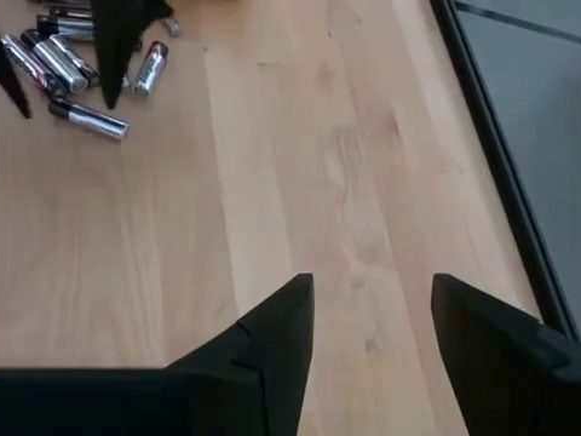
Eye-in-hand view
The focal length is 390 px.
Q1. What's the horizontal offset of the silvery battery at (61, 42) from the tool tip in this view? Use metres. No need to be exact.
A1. 0.21 metres left, approximately.

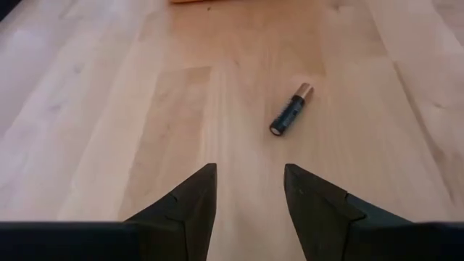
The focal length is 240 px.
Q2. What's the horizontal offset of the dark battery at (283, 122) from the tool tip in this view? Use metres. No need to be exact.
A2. 0.02 metres right, approximately.

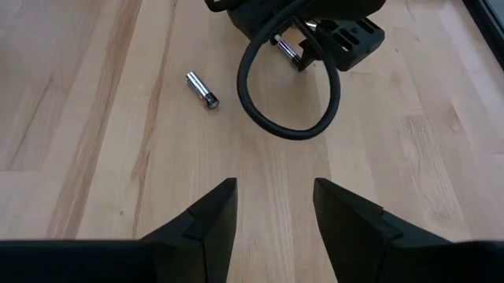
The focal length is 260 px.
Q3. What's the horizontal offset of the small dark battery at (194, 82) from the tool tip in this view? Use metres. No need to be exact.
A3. 0.08 metres left, approximately.

